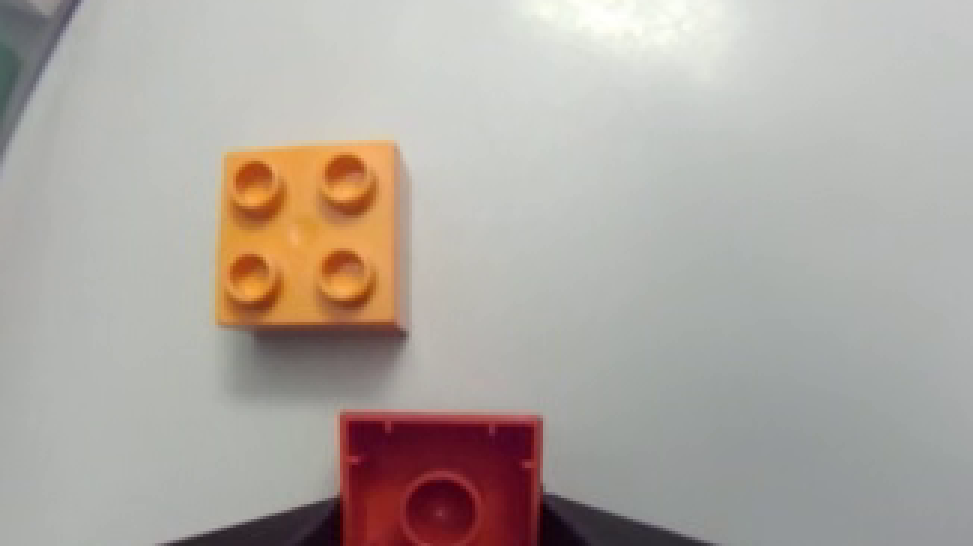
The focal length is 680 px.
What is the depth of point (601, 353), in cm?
12.4
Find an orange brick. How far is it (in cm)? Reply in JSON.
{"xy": [314, 237], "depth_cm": 11.1}
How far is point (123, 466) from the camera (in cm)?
13.0
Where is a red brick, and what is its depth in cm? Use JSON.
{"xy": [440, 511], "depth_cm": 10.6}
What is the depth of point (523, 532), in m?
0.11
